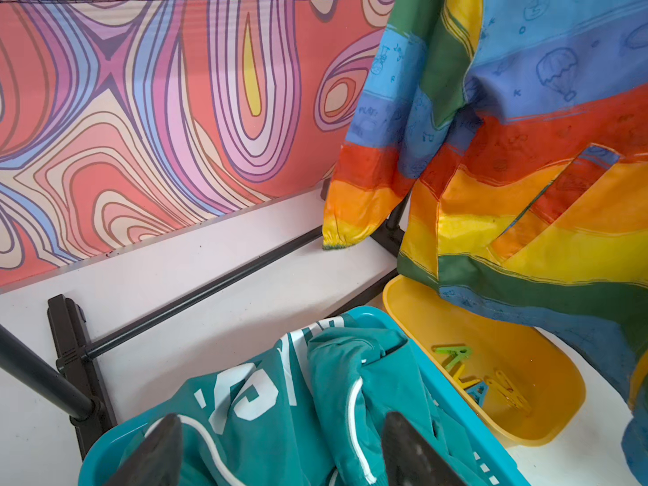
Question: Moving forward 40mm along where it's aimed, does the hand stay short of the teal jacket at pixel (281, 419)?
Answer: yes

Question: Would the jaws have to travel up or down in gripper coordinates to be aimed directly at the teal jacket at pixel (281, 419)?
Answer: down

